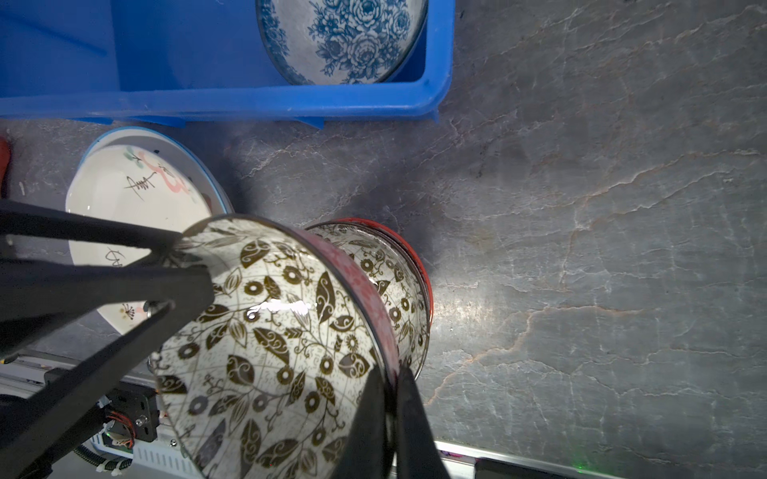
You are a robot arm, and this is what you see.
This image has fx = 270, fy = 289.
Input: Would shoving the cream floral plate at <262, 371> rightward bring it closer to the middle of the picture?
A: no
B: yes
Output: B
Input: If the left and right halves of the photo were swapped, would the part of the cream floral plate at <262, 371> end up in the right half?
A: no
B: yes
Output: B
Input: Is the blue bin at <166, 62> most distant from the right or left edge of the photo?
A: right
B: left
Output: A
